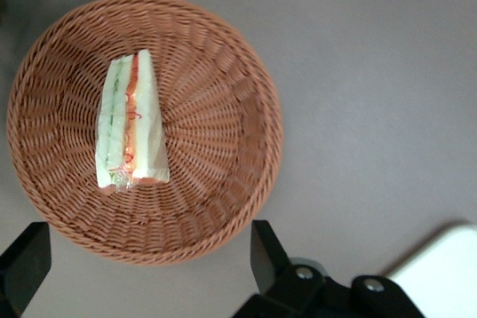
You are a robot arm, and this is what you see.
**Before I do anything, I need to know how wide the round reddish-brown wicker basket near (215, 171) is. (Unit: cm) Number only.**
29.3

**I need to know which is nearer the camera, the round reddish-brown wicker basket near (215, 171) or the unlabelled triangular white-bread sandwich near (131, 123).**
unlabelled triangular white-bread sandwich

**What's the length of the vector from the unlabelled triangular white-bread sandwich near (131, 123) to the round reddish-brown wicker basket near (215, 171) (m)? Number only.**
0.132

